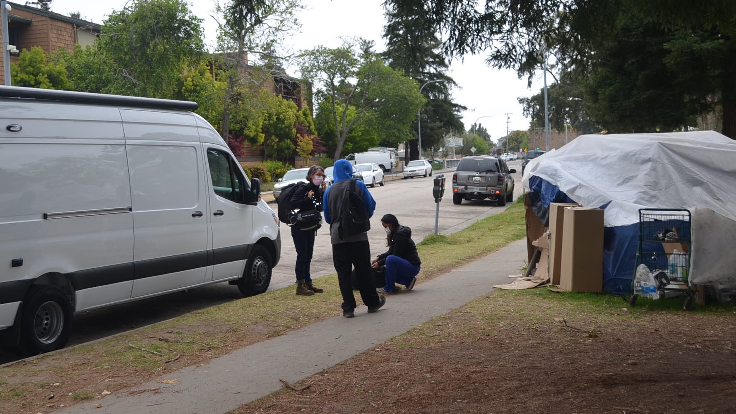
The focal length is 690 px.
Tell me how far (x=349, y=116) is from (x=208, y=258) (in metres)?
52.7

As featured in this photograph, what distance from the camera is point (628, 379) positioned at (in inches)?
202

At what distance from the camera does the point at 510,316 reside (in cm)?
741

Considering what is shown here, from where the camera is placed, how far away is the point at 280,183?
28500 millimetres

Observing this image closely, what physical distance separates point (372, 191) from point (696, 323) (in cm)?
2790

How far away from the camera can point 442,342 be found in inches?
253

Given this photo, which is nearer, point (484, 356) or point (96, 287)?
point (484, 356)

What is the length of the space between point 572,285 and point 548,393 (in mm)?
3977

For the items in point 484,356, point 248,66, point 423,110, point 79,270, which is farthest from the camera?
point 423,110

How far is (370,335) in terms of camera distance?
6824 mm

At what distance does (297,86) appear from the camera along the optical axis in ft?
160

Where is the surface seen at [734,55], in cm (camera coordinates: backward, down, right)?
(-1798, -396, 956)

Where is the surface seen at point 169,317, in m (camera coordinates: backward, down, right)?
(-8.84, 1.42, -2.55)

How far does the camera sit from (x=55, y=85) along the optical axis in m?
33.4

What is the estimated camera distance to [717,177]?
8688 mm

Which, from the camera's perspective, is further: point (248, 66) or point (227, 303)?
point (248, 66)

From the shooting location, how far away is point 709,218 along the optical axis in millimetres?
7711

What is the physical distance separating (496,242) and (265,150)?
3597 cm

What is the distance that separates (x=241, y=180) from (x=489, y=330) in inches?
177

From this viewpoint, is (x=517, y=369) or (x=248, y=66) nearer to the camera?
(x=517, y=369)

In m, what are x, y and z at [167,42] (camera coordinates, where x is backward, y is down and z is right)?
(-25.52, -6.08, -7.42)

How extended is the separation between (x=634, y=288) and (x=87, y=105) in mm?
6408

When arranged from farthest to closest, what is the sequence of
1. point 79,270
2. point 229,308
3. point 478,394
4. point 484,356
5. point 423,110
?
point 423,110
point 229,308
point 79,270
point 484,356
point 478,394
